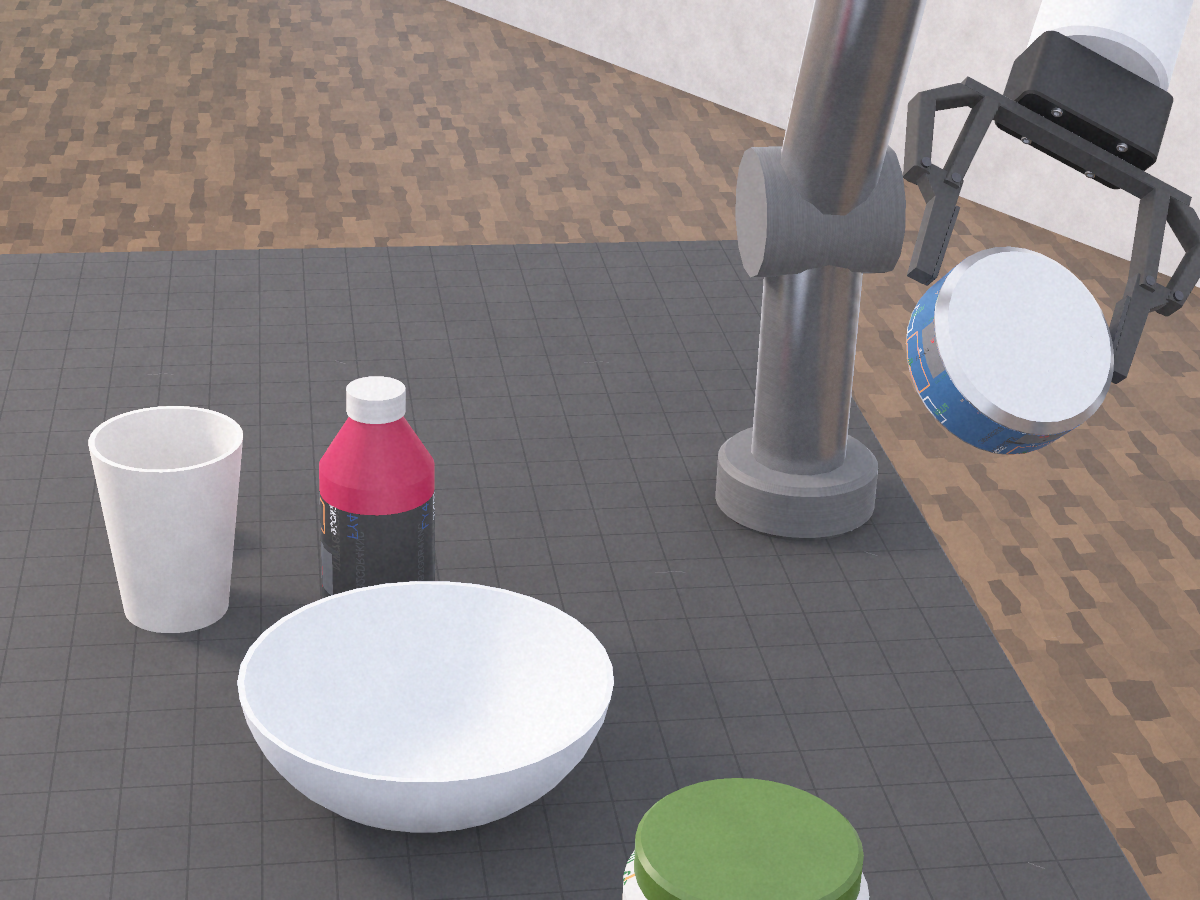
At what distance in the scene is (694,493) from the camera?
4.279ft

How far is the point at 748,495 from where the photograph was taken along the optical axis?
4.101 feet

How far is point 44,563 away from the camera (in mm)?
1200

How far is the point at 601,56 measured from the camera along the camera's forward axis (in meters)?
4.65

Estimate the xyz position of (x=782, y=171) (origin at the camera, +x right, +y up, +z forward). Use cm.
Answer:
(10.1, 15.4, 117.5)

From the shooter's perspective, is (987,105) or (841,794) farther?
(841,794)

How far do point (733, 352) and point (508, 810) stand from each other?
1.989 ft

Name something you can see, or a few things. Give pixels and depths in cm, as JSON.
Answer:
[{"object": "cup", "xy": [170, 512], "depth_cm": 109.6}, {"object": "bottle", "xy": [376, 494], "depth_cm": 108.0}]

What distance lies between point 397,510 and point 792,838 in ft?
1.23

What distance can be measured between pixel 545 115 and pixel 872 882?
3.43 m

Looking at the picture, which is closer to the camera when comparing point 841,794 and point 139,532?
point 841,794

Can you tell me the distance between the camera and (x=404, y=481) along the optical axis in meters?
1.08

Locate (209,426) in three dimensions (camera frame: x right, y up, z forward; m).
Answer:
(-0.211, 0.013, 1.149)

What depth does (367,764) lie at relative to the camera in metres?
1.03

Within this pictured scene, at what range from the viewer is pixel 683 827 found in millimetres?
777

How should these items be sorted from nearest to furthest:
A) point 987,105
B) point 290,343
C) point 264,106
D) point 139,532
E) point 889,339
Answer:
point 987,105, point 139,532, point 290,343, point 889,339, point 264,106

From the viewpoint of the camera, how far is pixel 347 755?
3.384 feet

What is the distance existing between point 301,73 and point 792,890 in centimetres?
391.7
